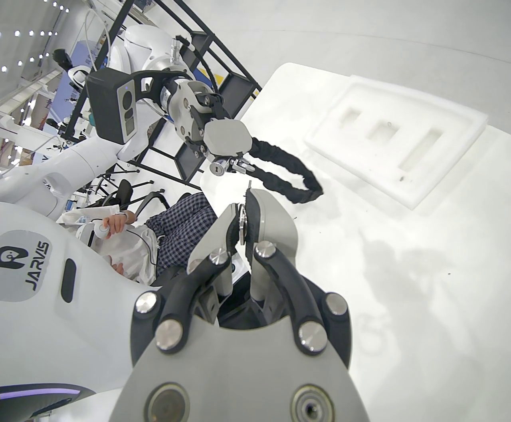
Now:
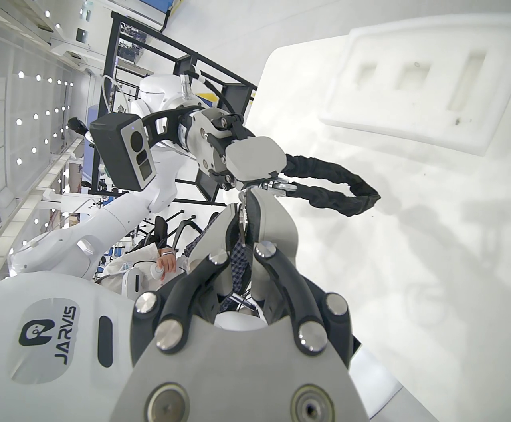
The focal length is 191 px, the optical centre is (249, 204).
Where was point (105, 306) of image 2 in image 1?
[73, 250]
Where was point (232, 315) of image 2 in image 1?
hidden
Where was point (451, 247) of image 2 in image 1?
[369, 270]
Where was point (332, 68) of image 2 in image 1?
[327, 101]
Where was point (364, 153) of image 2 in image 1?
[329, 180]
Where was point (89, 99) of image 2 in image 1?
[81, 33]
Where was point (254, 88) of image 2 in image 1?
[258, 88]
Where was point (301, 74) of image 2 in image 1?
[301, 95]
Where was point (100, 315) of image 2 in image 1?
[67, 257]
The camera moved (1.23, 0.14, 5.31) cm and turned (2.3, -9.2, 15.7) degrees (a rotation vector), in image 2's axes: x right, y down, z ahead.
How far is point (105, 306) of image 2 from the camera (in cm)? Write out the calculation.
In image 1: (73, 250)
Lens distortion: too large to triangulate
Depth by eye ≈ 26.0 cm
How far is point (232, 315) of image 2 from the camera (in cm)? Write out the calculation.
In image 1: hidden, so can't triangulate
Depth by eye ≈ 50.2 cm
